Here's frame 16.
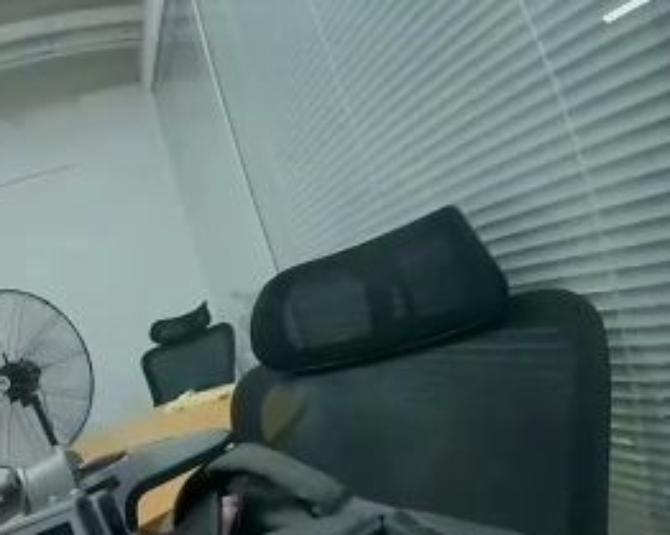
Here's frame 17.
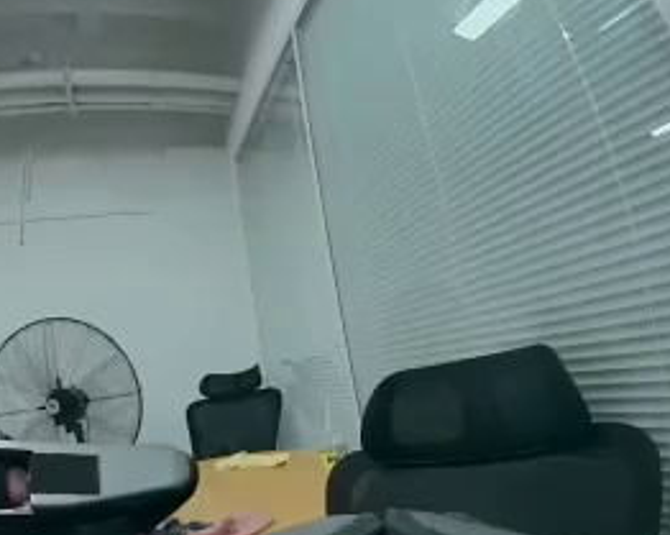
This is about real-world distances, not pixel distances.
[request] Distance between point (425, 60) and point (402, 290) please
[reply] 2ft
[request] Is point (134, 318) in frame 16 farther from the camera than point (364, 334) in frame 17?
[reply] Yes
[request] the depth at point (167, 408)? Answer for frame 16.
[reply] 4ft
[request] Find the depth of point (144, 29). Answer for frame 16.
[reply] 7ft
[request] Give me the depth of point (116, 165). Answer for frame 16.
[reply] 7ft
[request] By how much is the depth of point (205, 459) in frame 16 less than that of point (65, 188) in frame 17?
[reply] 7ft
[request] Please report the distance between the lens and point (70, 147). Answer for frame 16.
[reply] 7ft
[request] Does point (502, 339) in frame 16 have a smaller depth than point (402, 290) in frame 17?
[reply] Yes
